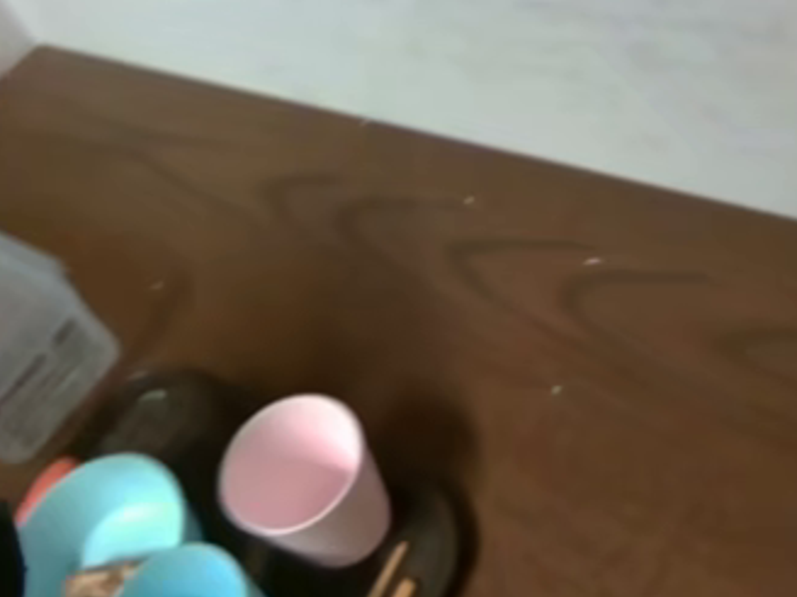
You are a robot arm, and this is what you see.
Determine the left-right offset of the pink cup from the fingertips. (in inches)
left by 2.7 inches
